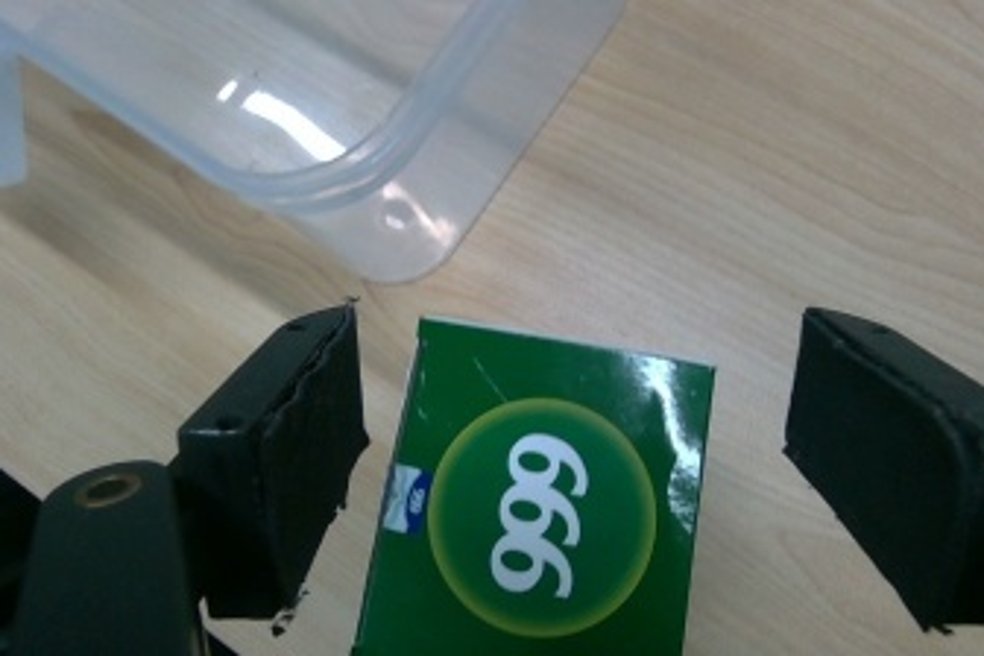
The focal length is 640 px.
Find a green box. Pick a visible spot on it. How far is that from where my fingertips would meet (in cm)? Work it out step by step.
Where the fingertips would meet: pixel (570, 353), depth ≈ 11.2 cm
Green box: pixel (531, 560), depth ≈ 14.5 cm
Ahead = object depth − fingertip depth = 14.5 − 11.2 = 3.3 cm
Right of the fingertips ≈ -0.6 cm
Down from the fingertips ≈ 5.0 cm
Distance = √(ahead² + right² + down²) = √(3.3² + (-0.6)² + 5.0²) = 6.0 cm
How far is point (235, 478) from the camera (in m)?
0.067
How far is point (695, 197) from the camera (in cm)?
24.6
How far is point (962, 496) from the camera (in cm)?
6.6
